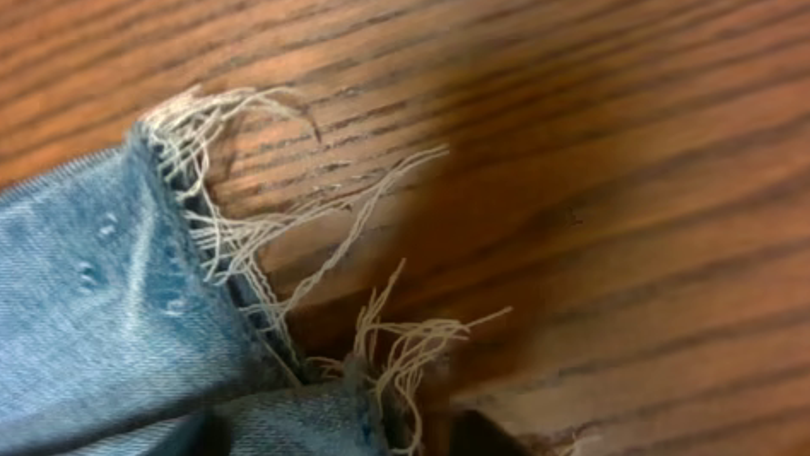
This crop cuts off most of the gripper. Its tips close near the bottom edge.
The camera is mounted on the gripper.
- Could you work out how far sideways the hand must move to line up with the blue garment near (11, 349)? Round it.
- Estimate: 7 centimetres to the left.
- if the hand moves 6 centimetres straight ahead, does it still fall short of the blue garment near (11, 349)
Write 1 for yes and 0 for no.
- 0
